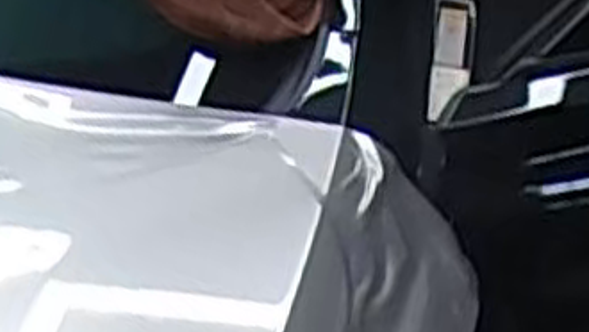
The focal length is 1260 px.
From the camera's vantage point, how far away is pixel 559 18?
120.0 cm

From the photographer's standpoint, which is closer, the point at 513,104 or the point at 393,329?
the point at 393,329

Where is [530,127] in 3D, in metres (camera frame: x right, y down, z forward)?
(0.217, -0.036, 1.171)

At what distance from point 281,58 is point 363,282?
26.3 centimetres

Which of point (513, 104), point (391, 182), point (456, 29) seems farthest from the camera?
point (456, 29)

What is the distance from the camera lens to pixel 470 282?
1.00 metres

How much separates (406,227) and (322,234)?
98mm

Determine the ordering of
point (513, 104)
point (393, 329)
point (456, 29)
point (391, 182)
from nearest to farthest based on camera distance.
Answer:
point (393, 329), point (391, 182), point (513, 104), point (456, 29)

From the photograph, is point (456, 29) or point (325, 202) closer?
point (325, 202)

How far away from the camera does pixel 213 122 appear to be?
0.97 m

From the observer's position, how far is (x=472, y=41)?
2276 millimetres

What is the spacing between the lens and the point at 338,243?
88.9 cm

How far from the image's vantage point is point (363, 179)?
94.7 centimetres

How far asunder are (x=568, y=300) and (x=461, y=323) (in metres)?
0.34

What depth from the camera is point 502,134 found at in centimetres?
117.5

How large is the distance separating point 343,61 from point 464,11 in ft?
3.70

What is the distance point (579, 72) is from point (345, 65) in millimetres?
216

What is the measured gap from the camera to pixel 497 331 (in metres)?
1.30

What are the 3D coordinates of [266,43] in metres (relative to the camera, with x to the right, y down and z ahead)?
(-0.023, -0.103, 1.056)

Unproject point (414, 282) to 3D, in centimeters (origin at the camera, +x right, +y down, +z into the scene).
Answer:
(8.7, 8.5, 92.9)

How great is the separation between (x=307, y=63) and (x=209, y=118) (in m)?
0.14

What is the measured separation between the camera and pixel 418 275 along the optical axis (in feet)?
3.08
